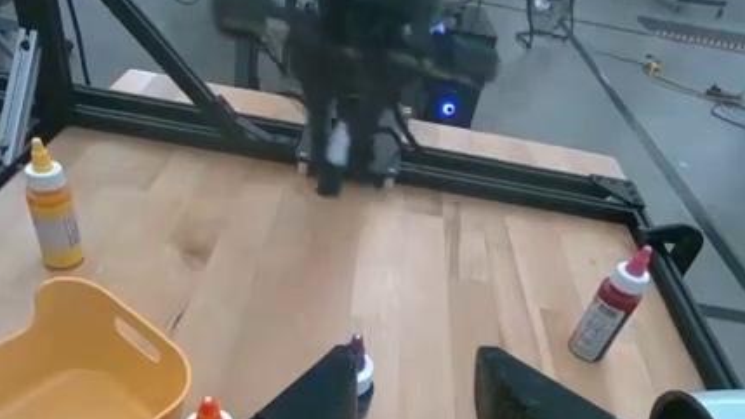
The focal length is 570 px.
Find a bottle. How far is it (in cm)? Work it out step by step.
Location: (624, 285)
Edges: (577, 357), (650, 247)
Size in the image = √((650 - 577)² + (357 - 247)²) = 132 px
True size ≈ 11.8 cm
Distance from the camera = focal length · true size / size in the image = 570 · 11.8 / 132 = 51.0 cm
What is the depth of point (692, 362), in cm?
53.9
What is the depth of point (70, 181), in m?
0.602
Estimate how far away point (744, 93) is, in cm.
371.1
